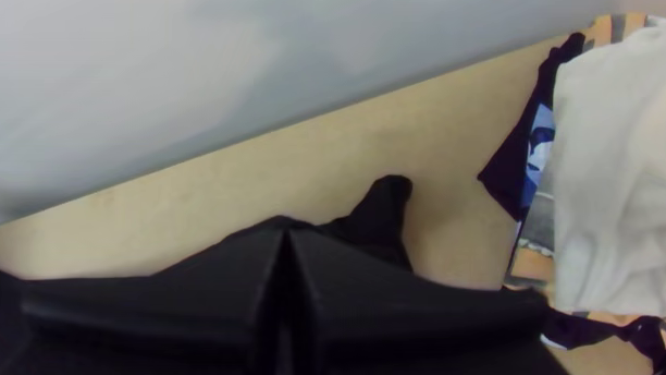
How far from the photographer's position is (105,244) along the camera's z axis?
0.332m

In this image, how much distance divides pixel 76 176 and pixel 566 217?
19.03 inches

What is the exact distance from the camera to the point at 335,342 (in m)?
0.039

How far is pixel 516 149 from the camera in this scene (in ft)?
0.781

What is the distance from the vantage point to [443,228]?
0.853 feet

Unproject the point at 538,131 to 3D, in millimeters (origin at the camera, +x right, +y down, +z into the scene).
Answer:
(137, -32, 219)

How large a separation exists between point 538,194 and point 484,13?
21.6 centimetres

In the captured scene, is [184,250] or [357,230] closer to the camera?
[357,230]

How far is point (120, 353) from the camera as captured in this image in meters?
0.036

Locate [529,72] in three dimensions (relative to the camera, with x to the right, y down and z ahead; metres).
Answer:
(0.172, -0.092, 0.279)

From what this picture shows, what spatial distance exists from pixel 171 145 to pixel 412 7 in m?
0.287

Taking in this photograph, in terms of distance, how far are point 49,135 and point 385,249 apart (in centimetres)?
35.3

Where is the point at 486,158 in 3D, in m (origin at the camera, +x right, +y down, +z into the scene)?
(0.118, -0.019, 0.268)

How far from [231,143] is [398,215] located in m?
0.226

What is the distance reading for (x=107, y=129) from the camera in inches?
13.06

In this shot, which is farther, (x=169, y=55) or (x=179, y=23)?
(x=169, y=55)

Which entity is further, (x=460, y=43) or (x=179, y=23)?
(x=460, y=43)

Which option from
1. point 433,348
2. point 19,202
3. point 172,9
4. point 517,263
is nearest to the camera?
point 433,348

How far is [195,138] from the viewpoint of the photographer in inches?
15.00

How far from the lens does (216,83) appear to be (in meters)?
0.320

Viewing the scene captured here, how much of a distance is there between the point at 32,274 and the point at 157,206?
227 mm

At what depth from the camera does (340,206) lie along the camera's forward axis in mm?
286

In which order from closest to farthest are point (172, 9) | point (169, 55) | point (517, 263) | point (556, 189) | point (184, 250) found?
point (556, 189), point (517, 263), point (172, 9), point (169, 55), point (184, 250)
